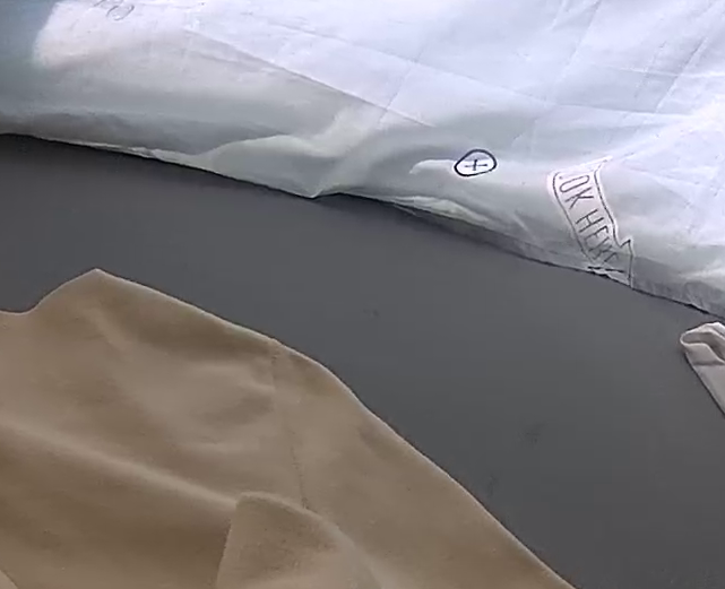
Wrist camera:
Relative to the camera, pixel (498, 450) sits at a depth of 15.5 in.
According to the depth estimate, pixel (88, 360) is 12.0 in from the camera.
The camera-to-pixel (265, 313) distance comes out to 15.4 in.
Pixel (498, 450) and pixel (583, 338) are 6.5 in apart.
